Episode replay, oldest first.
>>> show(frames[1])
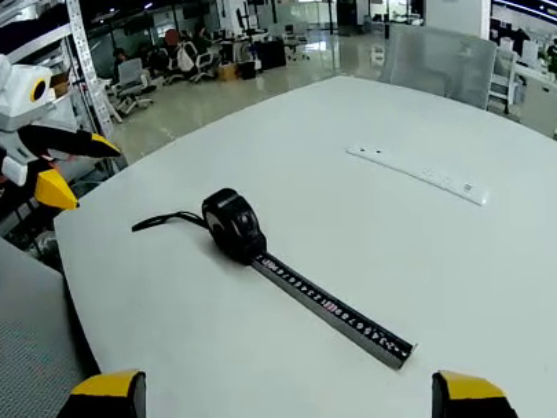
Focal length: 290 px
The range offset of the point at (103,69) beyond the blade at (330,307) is 4524 mm.
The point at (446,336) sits 261 mm from the camera.
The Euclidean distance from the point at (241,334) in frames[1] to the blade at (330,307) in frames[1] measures 104 mm.
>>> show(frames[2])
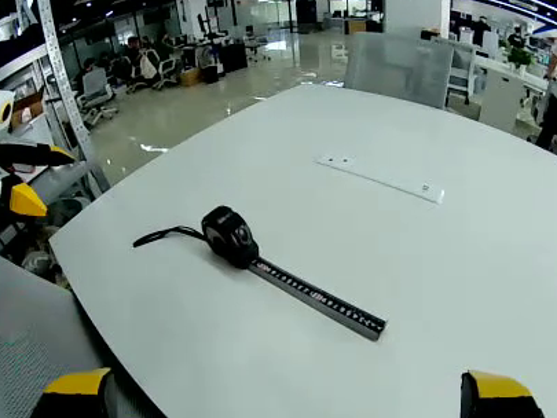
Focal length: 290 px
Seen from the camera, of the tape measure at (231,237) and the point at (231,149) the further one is the point at (231,149).
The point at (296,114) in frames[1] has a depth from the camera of 808 mm.
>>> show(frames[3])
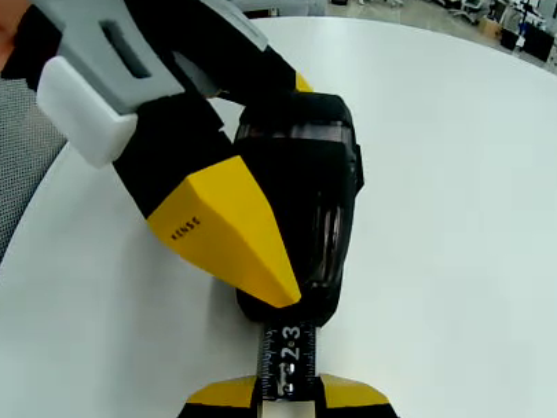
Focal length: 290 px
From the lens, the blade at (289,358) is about 106 mm away.
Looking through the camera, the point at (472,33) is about 2818 mm away.
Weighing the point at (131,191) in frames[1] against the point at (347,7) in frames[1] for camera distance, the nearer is the point at (131,191) in frames[1].
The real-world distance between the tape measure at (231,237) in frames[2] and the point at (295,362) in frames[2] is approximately 198 mm.
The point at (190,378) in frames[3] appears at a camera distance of 119 mm.
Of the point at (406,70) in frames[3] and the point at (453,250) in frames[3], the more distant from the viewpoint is the point at (406,70) in frames[3].
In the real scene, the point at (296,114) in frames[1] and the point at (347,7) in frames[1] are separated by 6479 mm, point to point.
